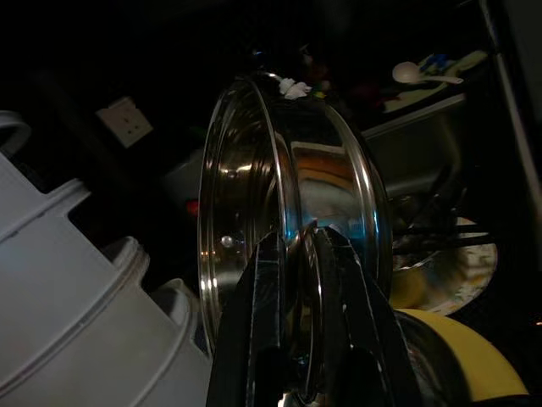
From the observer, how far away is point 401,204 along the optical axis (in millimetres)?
465

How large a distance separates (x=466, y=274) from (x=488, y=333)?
7.3 centimetres

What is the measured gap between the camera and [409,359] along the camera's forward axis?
0.066m

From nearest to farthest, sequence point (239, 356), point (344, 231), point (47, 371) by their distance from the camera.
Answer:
1. point (239, 356)
2. point (344, 231)
3. point (47, 371)

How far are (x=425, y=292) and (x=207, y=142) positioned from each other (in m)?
0.295

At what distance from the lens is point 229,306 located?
0.077 meters

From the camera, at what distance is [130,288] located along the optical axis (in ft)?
1.230

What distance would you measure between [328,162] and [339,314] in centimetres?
6.4

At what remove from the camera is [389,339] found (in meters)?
0.068

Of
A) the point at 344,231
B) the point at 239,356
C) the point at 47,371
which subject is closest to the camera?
the point at 239,356

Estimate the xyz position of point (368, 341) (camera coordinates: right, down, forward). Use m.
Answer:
(0.019, 0.027, 0.065)

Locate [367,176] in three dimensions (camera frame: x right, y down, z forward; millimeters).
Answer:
(34, -8, 123)

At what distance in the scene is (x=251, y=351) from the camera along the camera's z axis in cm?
6.5

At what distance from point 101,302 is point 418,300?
33.9 cm

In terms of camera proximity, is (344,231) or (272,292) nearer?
(272,292)

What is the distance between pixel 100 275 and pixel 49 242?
0.192 ft

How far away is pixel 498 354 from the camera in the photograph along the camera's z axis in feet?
0.910

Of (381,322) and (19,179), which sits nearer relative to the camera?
(381,322)

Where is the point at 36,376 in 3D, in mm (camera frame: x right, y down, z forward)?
(-214, 160, 306)

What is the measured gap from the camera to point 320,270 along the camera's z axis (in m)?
0.083

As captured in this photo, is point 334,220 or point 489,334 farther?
point 489,334

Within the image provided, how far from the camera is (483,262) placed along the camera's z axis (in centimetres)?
38.5

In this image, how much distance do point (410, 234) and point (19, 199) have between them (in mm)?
408
